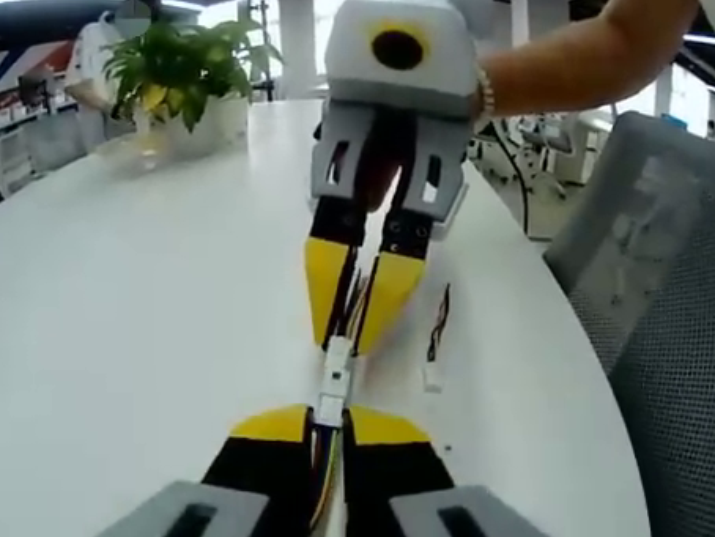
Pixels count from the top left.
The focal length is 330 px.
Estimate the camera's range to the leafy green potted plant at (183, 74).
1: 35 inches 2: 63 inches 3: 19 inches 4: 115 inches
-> 3
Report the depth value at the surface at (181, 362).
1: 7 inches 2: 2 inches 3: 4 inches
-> 1
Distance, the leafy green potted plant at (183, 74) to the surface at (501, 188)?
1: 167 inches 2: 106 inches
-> 2
